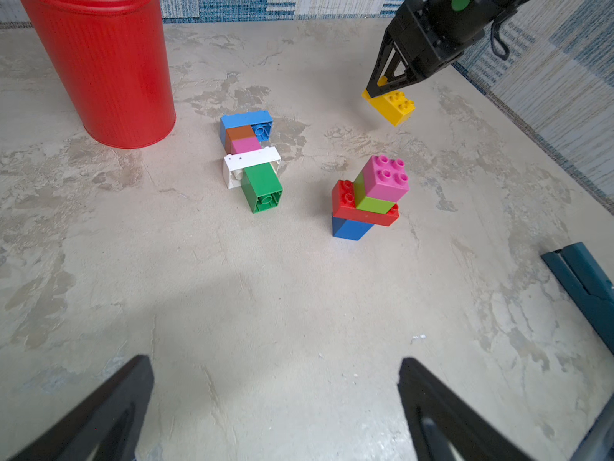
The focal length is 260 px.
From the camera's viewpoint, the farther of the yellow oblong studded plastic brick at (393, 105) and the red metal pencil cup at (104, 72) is the yellow oblong studded plastic brick.
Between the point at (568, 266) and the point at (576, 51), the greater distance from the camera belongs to the point at (576, 51).
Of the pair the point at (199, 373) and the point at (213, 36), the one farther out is the point at (213, 36).
